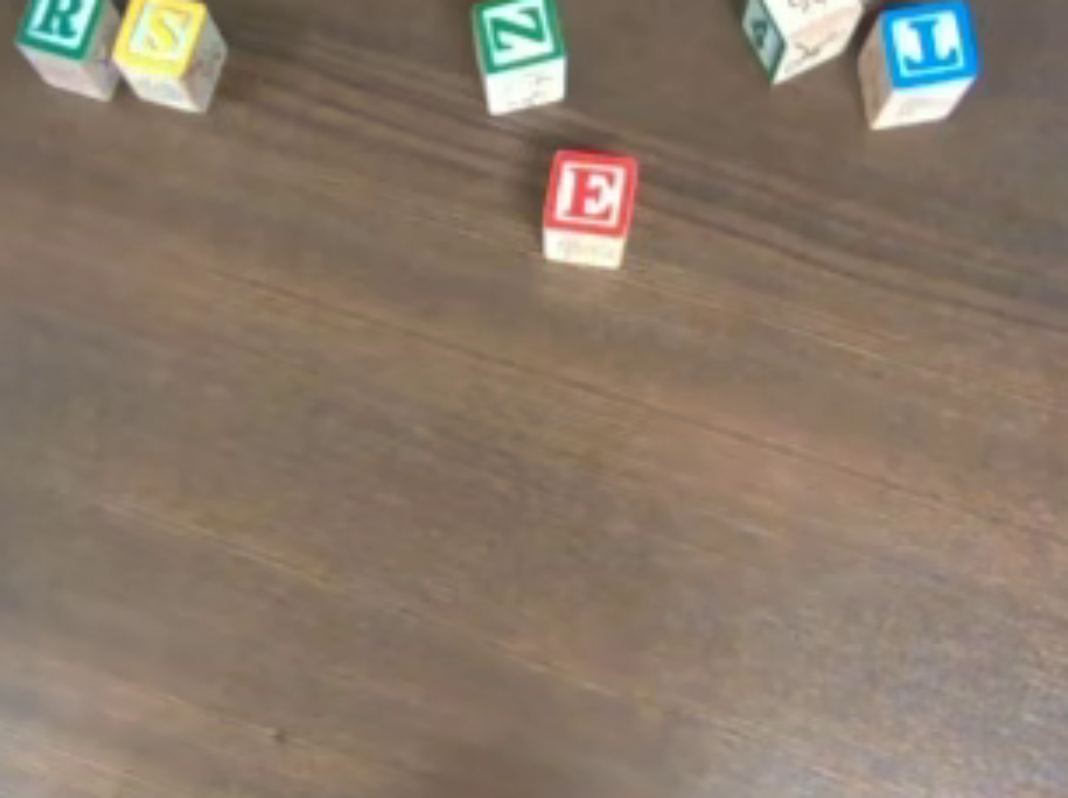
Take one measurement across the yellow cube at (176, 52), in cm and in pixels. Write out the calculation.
True size ≈ 4.1 cm
Edge pixels: (116, 35), (221, 65)
Size in pixels = sqrt((221 - 116)^2 + (65 - 35)^2) = 109 px
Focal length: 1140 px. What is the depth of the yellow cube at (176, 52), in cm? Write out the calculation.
Depth = focal length * true size / size in pixels = 1140 * 4.1 / 109 = 42.9 cm
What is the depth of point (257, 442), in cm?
44.7
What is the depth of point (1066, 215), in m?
0.42
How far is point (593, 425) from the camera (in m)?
0.43
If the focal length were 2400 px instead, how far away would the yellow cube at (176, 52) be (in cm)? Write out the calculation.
Depth = focal length * true size / size in pixels = 2400 * 4.1 / 109 = 90.3 cm
